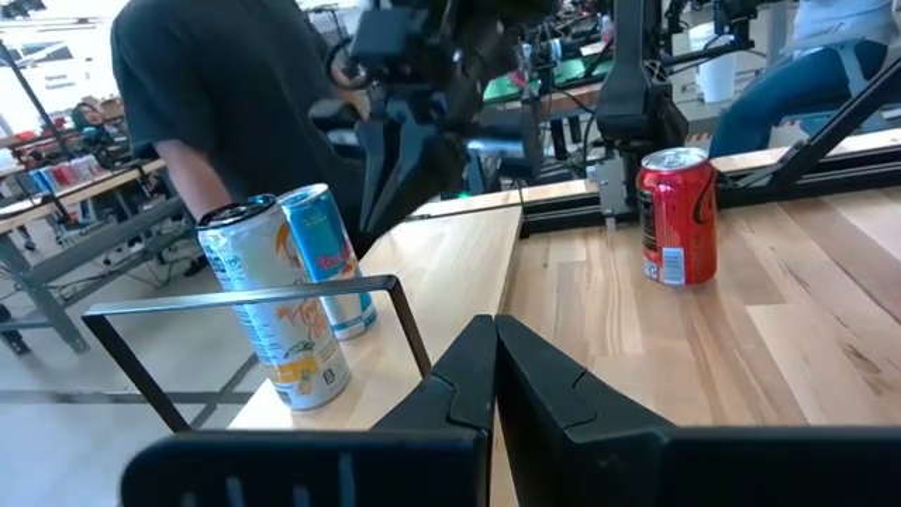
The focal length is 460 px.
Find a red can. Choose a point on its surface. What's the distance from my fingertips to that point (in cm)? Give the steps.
Where the fingertips would meet: pixel (496, 337), depth ≈ 11.0 cm
Red can: pixel (677, 175), depth ≈ 38.1 cm
Ahead = object depth − fingertip depth = 38.1 − 11.0 = 27.1 cm
Right of the fingertips ≈ 17.8 cm
Down from the fingertips ≈ -8.8 cm
Distance = √(ahead² + right² + down²) = √(27.1² + 17.8² + (-8.8)²) = 33.6 cm
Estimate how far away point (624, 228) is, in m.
0.573
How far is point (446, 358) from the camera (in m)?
0.080
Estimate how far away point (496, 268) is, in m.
0.478
